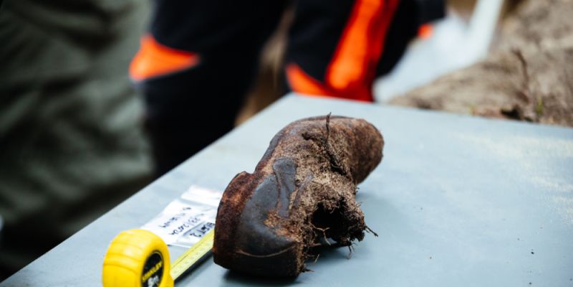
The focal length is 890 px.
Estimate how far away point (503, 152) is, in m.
1.04
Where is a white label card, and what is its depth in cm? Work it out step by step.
Location: (187, 217)
Edges: (159, 236), (222, 193)
Span in the image = √((222 − 159)² + (236 − 193)²) = 76 px
Real span ≈ 7.5 cm
Depth = focal length × real span ÷ span in the image = 890 × 7.5 ÷ 76 = 87.8 cm
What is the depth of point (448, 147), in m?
1.06
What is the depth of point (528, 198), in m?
0.92
